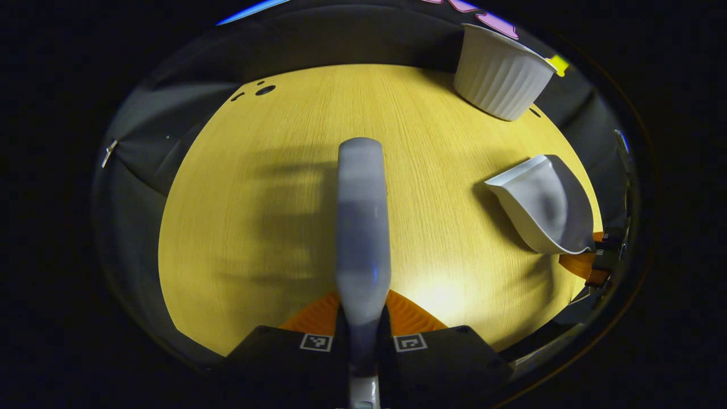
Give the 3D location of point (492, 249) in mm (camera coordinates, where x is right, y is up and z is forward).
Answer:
(138, -51, 152)

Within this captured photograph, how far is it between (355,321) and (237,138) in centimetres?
28.6

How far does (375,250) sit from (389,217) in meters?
0.070

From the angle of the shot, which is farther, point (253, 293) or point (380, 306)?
point (253, 293)

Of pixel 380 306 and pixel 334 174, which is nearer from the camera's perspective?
pixel 380 306

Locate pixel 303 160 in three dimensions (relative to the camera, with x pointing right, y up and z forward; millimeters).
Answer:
(-64, 58, 184)

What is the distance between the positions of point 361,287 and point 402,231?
8.1cm

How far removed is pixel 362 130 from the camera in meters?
0.199

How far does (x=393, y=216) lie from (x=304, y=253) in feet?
0.291

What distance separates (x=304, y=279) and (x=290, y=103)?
276 mm

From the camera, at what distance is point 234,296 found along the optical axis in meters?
0.131

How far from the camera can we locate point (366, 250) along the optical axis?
9.8 cm

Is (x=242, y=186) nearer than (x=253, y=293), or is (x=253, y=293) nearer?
(x=253, y=293)

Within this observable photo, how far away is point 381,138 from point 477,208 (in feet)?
0.456

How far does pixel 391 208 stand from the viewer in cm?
16.6

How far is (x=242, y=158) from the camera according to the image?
0.187m

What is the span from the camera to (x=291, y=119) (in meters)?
0.210

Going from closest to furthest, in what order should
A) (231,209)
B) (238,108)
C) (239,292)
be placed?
(239,292) < (231,209) < (238,108)

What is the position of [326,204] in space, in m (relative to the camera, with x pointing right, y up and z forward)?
(-0.034, 0.003, 0.167)

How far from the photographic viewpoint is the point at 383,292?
0.310ft

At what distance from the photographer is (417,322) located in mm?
84

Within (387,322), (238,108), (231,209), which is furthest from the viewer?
(238,108)

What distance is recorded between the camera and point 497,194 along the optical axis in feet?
0.511
